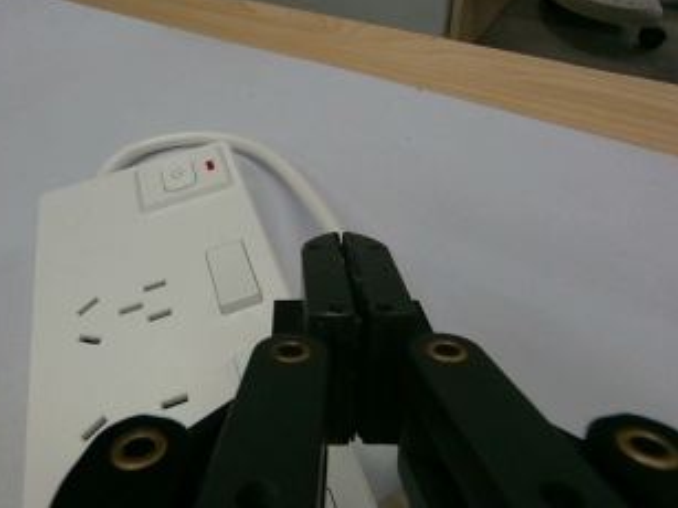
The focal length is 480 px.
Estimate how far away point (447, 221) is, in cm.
20.2
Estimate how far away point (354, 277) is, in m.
0.09
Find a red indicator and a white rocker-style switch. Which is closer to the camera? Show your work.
Red indicator: at (210, 164), depth ≈ 20.1 cm
White rocker-style switch: at (232, 277), depth ≈ 16.2 cm
Compare the depths: 16.2 < 20.1
Answer: white rocker-style switch
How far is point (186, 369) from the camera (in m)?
0.14
